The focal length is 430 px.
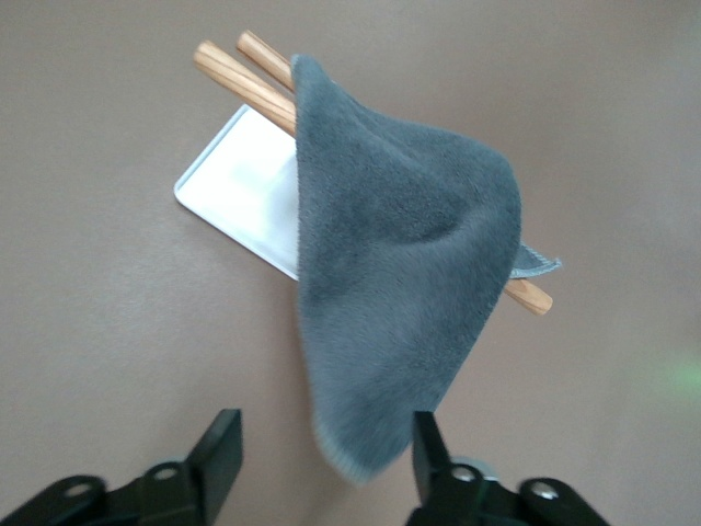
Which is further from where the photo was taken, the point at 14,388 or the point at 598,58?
the point at 598,58

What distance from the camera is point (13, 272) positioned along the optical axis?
26.6cm

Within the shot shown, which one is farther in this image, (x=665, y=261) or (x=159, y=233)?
(x=665, y=261)

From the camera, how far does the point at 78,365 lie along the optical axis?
0.877ft

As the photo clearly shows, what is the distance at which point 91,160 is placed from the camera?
296 mm

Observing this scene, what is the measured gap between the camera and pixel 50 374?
0.857 feet

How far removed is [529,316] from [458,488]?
33.0cm

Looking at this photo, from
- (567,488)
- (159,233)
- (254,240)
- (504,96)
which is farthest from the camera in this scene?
(504,96)

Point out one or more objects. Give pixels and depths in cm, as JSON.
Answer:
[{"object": "rods", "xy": [236, 76], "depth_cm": 20.7}, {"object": "towel", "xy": [405, 284], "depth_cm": 20.8}]

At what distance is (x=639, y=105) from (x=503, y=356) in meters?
0.398

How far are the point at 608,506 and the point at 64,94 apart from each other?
22.30 inches

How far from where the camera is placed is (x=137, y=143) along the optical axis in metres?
0.309

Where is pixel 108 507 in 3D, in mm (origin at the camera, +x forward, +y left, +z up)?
(105, 61, -60)

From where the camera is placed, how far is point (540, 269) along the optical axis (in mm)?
244

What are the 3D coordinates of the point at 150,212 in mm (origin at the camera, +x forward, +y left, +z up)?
(302, 145, 40)

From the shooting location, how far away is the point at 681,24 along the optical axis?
611 mm

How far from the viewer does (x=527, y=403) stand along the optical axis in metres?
0.382

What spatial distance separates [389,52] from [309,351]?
32.5 cm
